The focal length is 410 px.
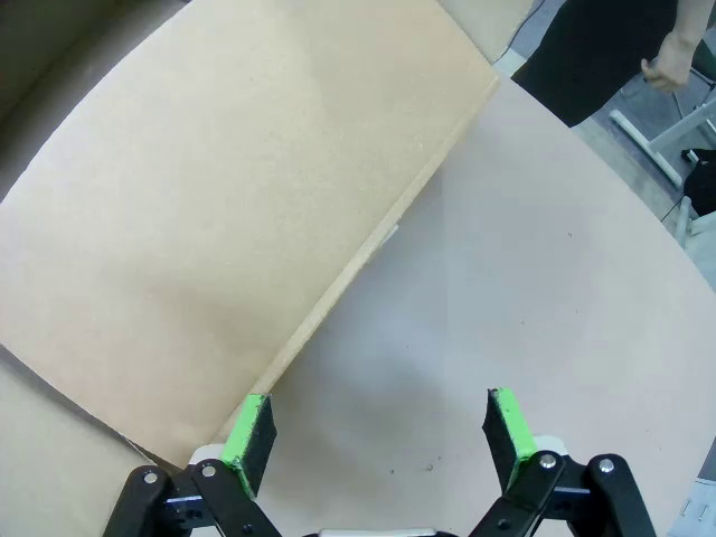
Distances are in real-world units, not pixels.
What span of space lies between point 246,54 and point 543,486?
0.17 meters

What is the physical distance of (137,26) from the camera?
276mm

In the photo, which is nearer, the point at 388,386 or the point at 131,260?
the point at 131,260

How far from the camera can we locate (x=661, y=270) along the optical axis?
307 millimetres

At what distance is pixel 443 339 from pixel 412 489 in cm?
10.7

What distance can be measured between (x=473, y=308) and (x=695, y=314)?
26.3cm

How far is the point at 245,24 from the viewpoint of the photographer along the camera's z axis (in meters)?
0.13

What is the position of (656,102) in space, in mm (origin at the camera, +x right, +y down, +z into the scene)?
(1511, -897, 1513)

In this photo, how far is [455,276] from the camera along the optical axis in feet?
0.91

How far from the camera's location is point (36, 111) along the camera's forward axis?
25.2cm

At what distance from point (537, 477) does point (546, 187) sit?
0.896 ft

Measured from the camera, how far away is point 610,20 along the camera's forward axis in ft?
1.61

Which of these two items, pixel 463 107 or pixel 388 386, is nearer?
pixel 463 107

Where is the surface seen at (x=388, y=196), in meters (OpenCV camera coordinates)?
(0.012, -0.034, 0.163)

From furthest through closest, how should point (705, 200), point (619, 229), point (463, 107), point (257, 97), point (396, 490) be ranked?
point (705, 200) → point (619, 229) → point (396, 490) → point (463, 107) → point (257, 97)

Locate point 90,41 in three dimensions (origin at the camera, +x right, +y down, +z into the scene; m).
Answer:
(-0.251, -0.220, 0.268)

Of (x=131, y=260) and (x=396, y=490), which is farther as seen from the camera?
(x=396, y=490)

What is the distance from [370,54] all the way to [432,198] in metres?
0.15

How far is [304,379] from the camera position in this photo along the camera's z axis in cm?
25.3

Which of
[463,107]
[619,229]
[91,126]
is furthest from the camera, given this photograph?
[619,229]

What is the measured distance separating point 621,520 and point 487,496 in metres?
0.22

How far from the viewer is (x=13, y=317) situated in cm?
10.3

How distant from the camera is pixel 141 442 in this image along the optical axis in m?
0.13
